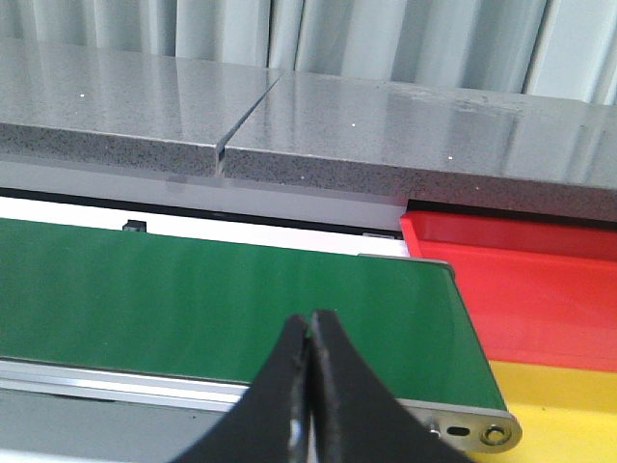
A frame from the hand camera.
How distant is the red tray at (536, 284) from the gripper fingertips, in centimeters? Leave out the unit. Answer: 44.8
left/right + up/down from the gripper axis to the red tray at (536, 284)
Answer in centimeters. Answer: 23.9 to the right, 16.5 down
